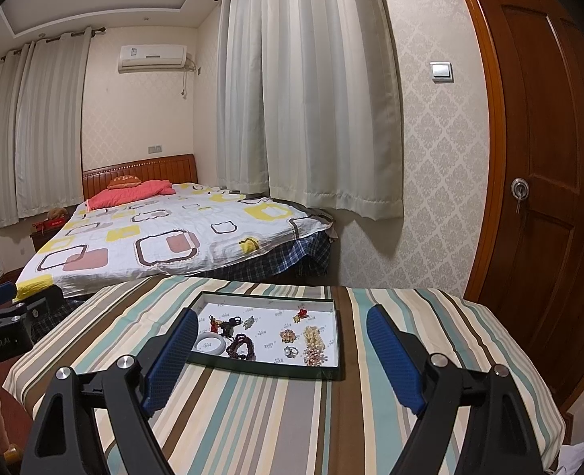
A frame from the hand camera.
Input: Which of these two is further from the camera: the bed @ (x=160, y=236), the striped table @ (x=272, y=421)? Return JSON.
Output: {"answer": "bed"}
Input: Give the depth of the shallow dark-rimmed tray @ (x=335, y=333) relative to the camera. Use meters. Return JSON.
Output: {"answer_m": 0.465}
Input: How far does the camera sit from the small red ornament @ (x=301, y=315)? Use meters. Return JSON.
Output: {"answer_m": 0.552}
Input: Quick one: the surface at (x=456, y=387) or the surface at (x=228, y=260), which is farther out from the camera? Return JSON.
Output: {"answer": "surface at (x=228, y=260)"}
Input: How far into the scene is the surface at (x=327, y=182), counting from the camera? Use meters. Return JSON.
Output: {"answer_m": 1.134}
